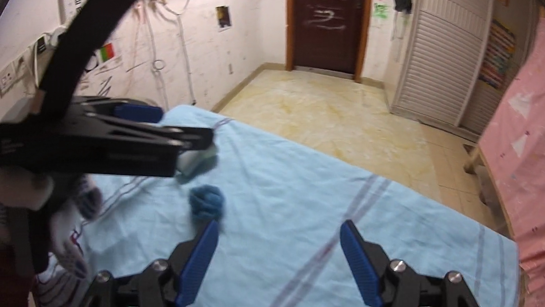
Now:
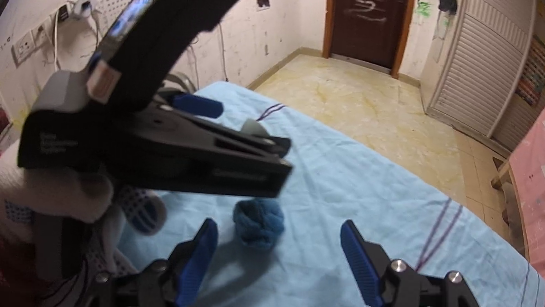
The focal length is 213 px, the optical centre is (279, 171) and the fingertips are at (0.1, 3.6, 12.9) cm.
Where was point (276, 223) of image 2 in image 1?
[215, 200]
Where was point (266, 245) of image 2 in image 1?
[208, 215]
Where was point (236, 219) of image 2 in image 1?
[190, 201]
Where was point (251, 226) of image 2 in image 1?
[197, 202]
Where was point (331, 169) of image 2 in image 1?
[263, 163]
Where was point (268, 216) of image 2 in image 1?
[210, 195]
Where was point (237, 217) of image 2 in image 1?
[191, 200]
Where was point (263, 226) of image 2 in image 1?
[205, 201]
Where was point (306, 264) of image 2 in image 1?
[243, 231]
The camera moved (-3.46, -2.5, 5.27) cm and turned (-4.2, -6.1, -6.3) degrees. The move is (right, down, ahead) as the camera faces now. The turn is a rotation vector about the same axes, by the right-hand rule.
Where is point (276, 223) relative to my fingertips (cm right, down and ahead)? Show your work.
Match in image 1: (215, 200)
Lens distortion: small
Without the rotation = (215, 200) rotated by (4.2, 6.1, 6.3) degrees = (237, 178)
Shift in y = 178 - 223 = -45 px
Pixels from centre = 178 - 171 = 7 px
Depth = (focal length * move down - pixels from centre * move ahead) / shift = (213 * (-2.5) - 7 * 5.27) / (-45) = (-532.5 - 36.89) / (-45) = -569.39 / (-45) = 12.7 cm
Right of the camera = (x - centre x) * depth / focal length = (276 - 279) * 12.7 / 213 = -0.2 cm
Down from the camera = (y - centre y) * depth / focal length = (223 - 171) * 12.7 / 213 = 3.1 cm
From the fingertips = (right, down, depth) - fingertips = (-0.2, 3.1, 12.7) - (0.1, 3.6, 12.9) = (-0.3, -0.5, -0.2) cm
Between the fingers? yes
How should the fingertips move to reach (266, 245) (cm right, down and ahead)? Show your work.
Match in image 1: (208, 215)
Lens distortion: small
Without the rotation = (208, 215) rotated by (4.2, 6.1, 6.3) degrees = (230, 191)
Shift in y = 191 - 245 = -54 px
Pixels from centre = 191 - 171 = 20 px
Depth = (focal length * move down - pixels from centre * move ahead) / shift = (213 * (-2.5) - 20 * 5.27) / (-54) = (-532.5 - 105.4) / (-54) = -637.9 / (-54) = 11.8 cm
Right of the camera ≈ -0.8 cm
Down from the camera ≈ 4.3 cm
From the fingertips = (right, down, depth) - fingertips = (-0.8, 4.3, 11.8) - (0.1, 3.6, 12.9) = (-0.9, 0.7, -1.1) cm
Between the fingers? yes
